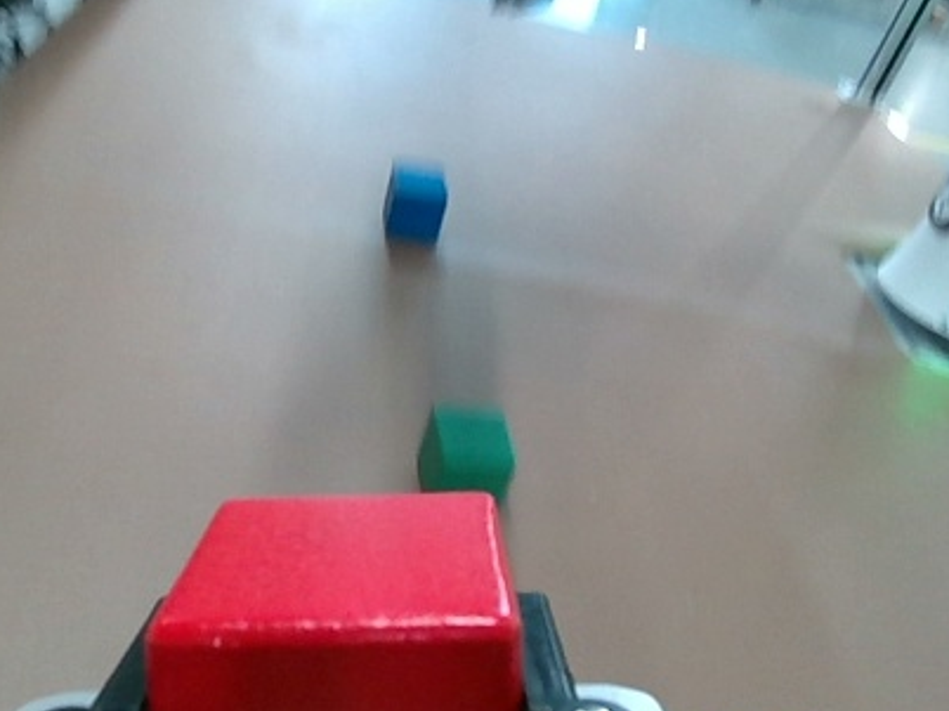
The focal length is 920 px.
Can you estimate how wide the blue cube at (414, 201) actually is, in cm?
5.4 centimeters wide.
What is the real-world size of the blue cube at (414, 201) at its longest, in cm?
I'd say 7.6 centimeters.
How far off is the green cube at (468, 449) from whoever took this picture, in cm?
The depth is 58.2 centimeters.
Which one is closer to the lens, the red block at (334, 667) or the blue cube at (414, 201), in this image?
The red block is nearer the lens.
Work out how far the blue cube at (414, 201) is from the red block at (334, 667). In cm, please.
My estimate is 72.1 centimeters.
